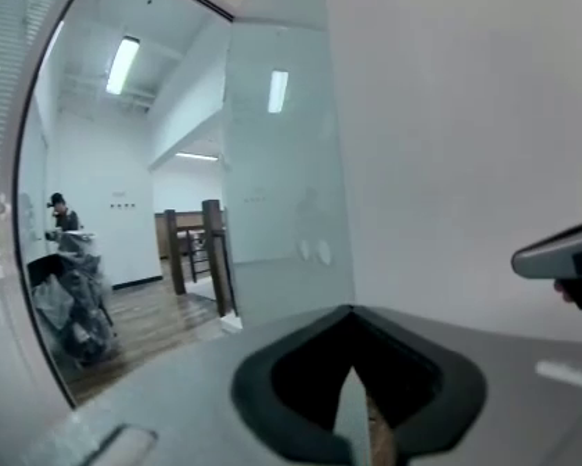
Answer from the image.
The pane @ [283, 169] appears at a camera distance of 1.4ft.
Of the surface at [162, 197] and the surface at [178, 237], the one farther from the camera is the surface at [162, 197].
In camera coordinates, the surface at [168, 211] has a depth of 9.3ft.
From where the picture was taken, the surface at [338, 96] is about 0.9ft away.
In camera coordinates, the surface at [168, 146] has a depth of 8.5ft.
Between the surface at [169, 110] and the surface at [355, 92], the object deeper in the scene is the surface at [169, 110].
